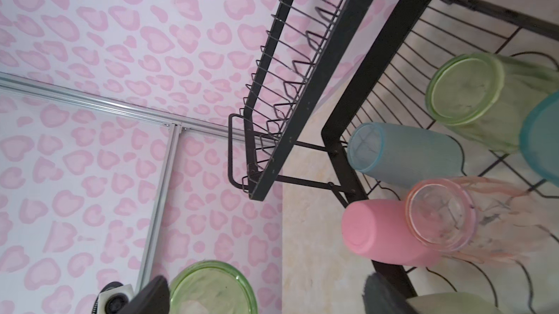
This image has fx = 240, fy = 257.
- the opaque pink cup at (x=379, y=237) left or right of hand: right
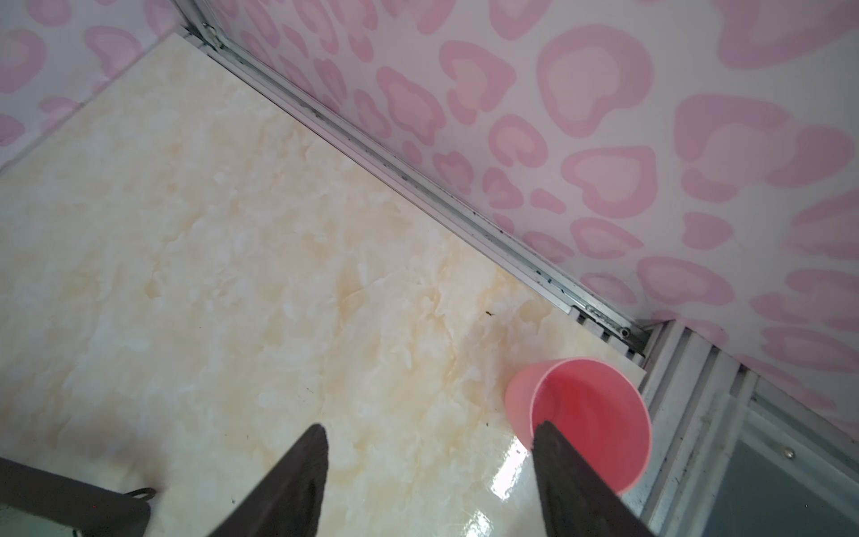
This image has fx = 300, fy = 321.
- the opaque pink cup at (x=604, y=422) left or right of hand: right
